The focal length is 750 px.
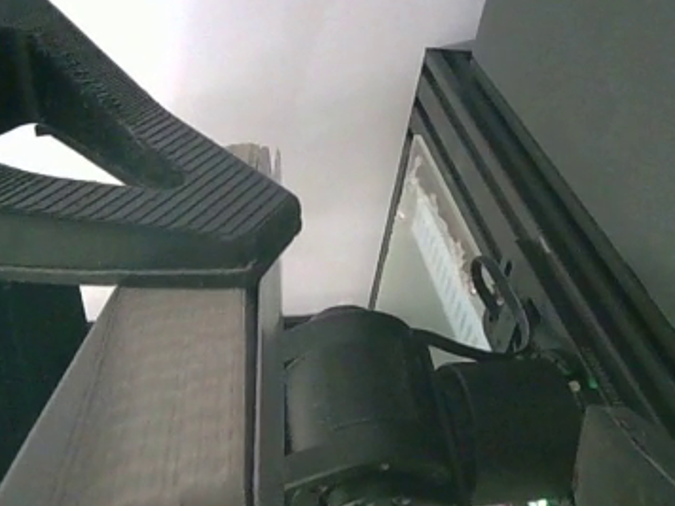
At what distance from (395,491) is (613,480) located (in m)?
0.209

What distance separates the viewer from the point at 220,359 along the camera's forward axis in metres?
0.078

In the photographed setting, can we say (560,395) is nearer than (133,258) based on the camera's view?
No

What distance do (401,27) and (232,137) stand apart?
0.160m

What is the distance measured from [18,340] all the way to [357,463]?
0.158 metres

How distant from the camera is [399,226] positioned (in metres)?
0.623

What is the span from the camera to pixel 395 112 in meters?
0.602

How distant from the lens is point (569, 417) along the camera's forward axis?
32.1cm

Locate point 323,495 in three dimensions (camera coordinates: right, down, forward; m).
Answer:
(-0.005, 0.090, 0.286)

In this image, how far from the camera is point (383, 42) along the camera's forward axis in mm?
558

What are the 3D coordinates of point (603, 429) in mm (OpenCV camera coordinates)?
(31, 20, 88)

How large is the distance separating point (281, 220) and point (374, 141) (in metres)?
0.532

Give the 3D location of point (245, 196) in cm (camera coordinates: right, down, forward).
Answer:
(-1.2, -0.7, 9.6)

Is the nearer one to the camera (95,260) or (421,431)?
(95,260)

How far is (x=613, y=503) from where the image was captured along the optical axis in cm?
8.5

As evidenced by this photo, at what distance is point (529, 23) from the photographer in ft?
1.314

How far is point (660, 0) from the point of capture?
0.954 feet

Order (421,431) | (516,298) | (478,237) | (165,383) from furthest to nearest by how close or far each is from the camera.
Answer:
(478,237), (516,298), (421,431), (165,383)

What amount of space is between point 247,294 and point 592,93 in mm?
298

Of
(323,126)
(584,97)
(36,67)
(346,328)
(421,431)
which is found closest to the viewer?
(36,67)

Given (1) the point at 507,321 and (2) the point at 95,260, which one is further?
(1) the point at 507,321

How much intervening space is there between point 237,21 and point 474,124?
19.1cm

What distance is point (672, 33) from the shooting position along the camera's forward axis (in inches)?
11.23
